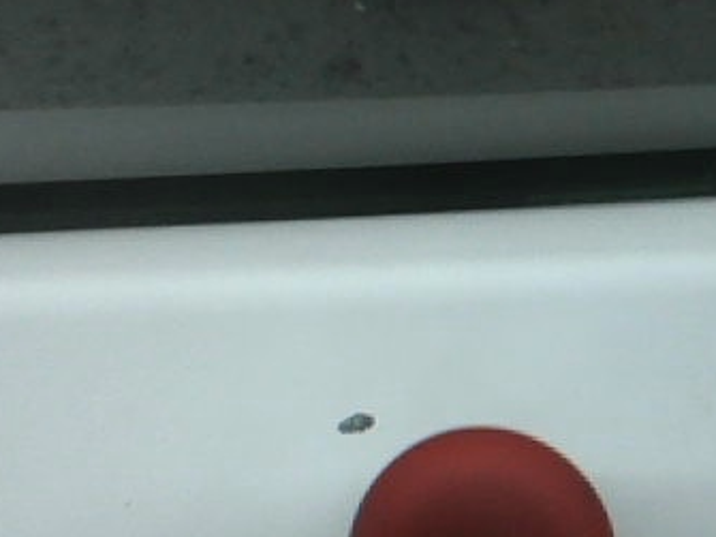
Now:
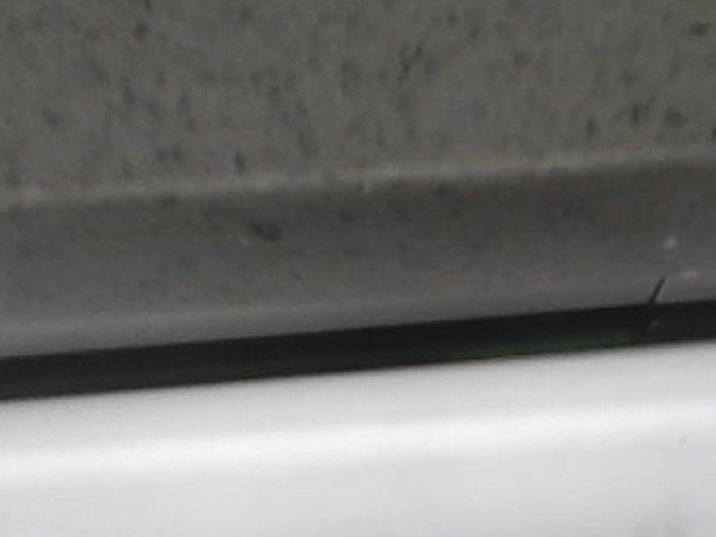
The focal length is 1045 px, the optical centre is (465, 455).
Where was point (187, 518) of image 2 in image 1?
[262, 352]
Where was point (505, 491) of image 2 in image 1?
[585, 334]
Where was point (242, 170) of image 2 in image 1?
out of view
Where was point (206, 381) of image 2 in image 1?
[282, 219]
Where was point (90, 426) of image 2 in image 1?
[166, 258]
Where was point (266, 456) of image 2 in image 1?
[342, 293]
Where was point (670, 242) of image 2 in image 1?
out of view
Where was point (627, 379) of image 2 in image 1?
[712, 226]
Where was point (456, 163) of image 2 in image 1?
out of view
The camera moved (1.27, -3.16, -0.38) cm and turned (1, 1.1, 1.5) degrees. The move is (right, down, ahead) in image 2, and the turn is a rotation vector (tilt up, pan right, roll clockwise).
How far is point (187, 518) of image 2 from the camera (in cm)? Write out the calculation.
Same point in image 1: (262, 352)
Lens distortion: small
Corrected for the turn = (262, 352) rotated by (-1, -1.1, -1.5) degrees = (239, 376)
Parallax in y = 376 - 518 = -142 px
Pixels from centre = 376 - 455 = -79 px
Depth = (focal length · move down - pixels from centre · move ahead) / parallax = (1045 · (-3.16) - (-79) · (-0.38)) / (-142) = (-3302.2 - 30.02) / (-142) = -3332.22 / (-142) = 23.5 cm
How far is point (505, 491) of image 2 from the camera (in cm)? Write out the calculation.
Same point in image 1: (585, 334)
Lens distortion: small
Corrected for the turn = (585, 334) rotated by (-1, -1.1, -1.5) degrees = (562, 350)
Parallax in y = 350 - 491 = -141 px
Pixels from centre = 350 - 455 = -105 px
Depth = (focal length · move down - pixels from centre · move ahead) / parallax = (1045 · (-3.16) - (-105) · (-0.38)) / (-141) = (-3302.2 - 39.9) / (-141) = -3342.1 / (-141) = 23.7 cm
